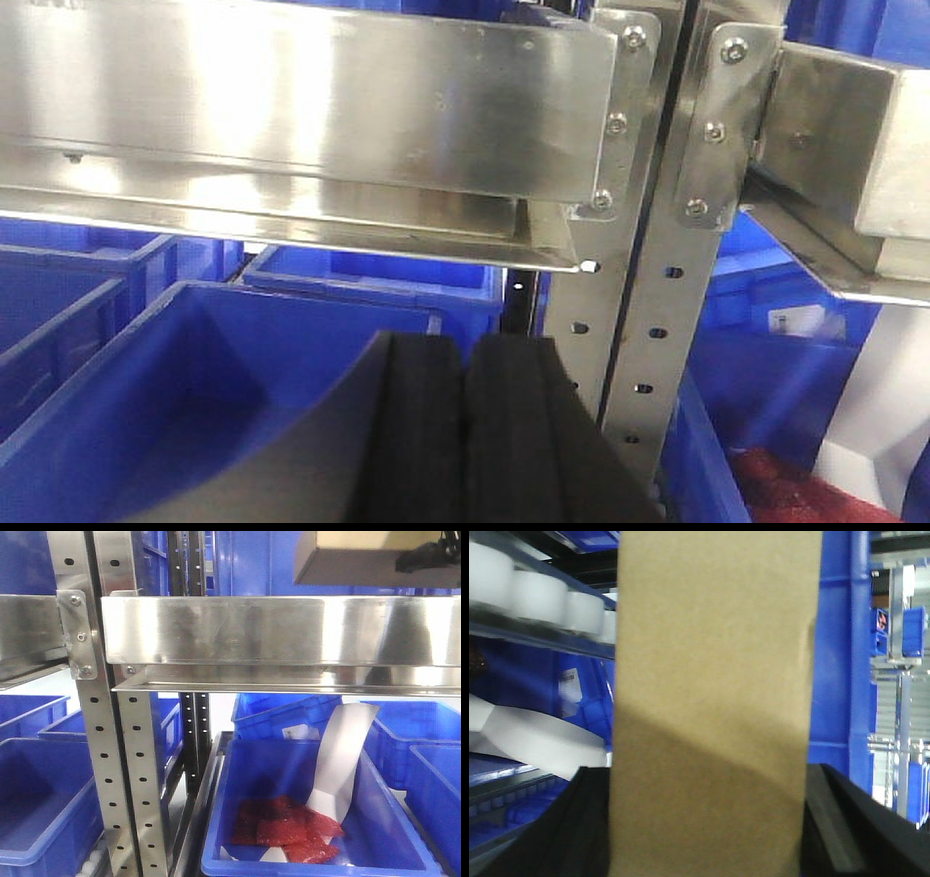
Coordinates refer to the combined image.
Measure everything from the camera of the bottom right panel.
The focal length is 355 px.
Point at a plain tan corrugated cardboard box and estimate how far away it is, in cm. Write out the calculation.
Location: (710, 705)
Edge pixels: (615, 700), (810, 707)
Span in pixels = √((810 − 615)² + (707 − 700)²) = 195 px
True span ≈ 4.7 cm
Distance = focal length × true span / span in pixels = 355 × 4.7 / 195 = 8.6 cm
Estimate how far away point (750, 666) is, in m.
0.083
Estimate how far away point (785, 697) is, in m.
0.084
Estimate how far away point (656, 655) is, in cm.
8.4
